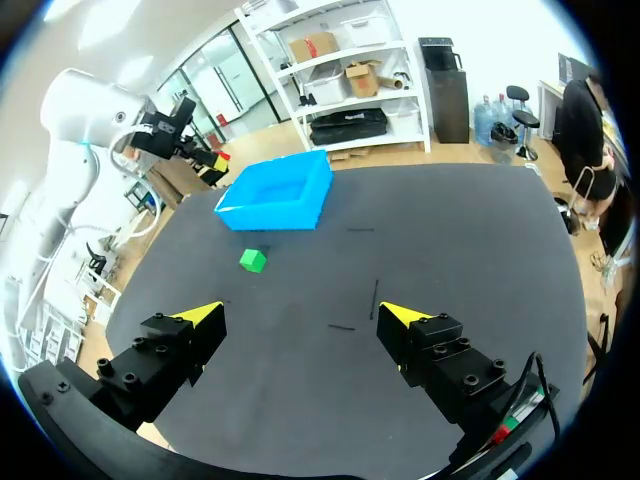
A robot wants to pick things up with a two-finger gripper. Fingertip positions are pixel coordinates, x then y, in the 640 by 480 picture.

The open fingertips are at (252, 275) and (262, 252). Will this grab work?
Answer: Yes

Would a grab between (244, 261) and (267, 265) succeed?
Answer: Yes

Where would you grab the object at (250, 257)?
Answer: [[247, 277], [262, 250]]

